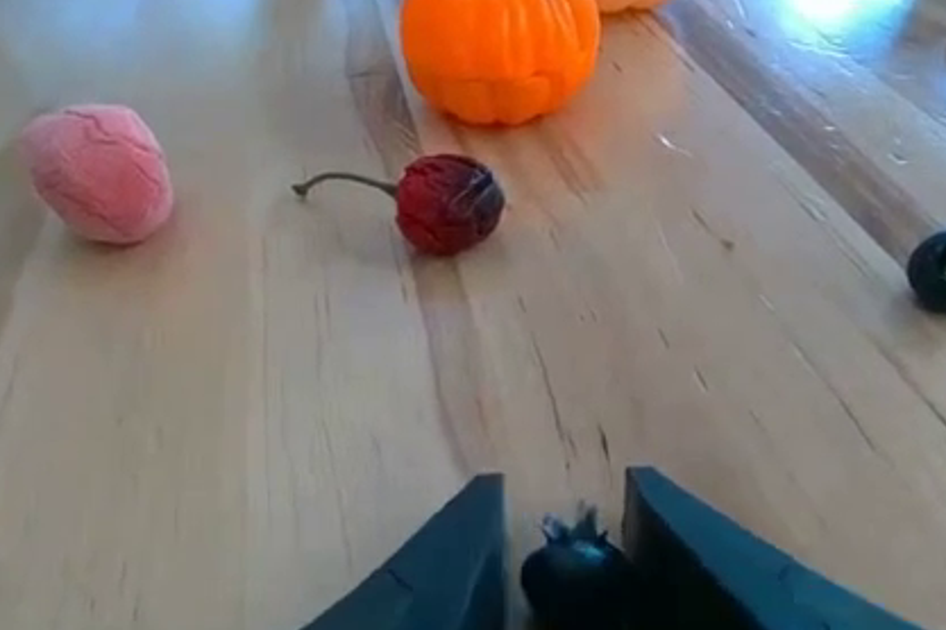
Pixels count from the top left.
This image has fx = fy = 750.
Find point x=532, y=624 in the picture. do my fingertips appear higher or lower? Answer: higher
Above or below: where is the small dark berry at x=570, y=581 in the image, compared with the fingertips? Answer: below
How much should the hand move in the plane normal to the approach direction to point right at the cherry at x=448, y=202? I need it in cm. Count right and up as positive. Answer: (-2, 4)
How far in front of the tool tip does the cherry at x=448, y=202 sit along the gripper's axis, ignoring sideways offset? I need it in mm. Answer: 63
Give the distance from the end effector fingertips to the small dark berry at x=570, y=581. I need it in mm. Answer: 14
